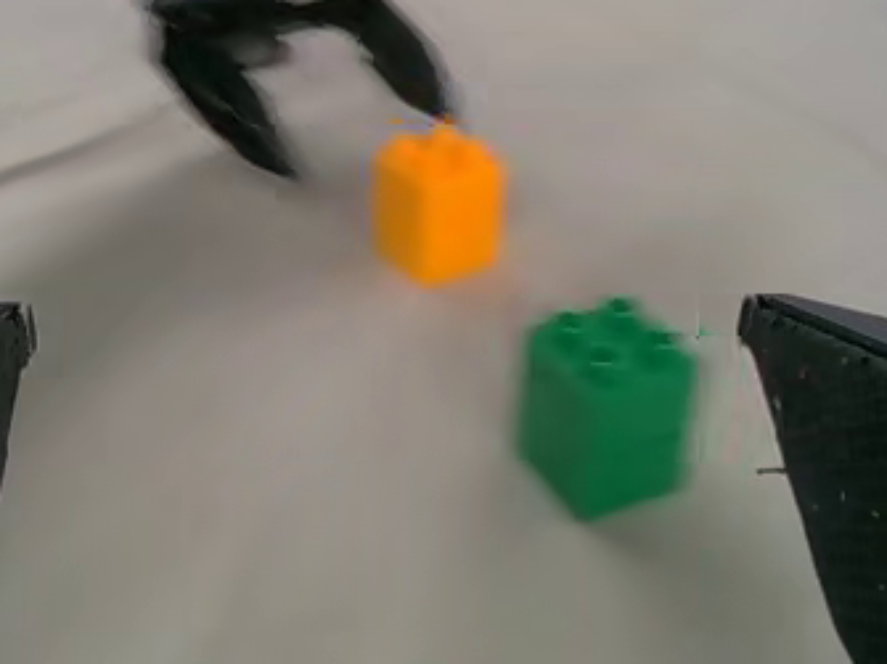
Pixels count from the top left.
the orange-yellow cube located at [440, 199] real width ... 4 centimeters
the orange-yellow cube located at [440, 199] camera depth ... 32 centimeters
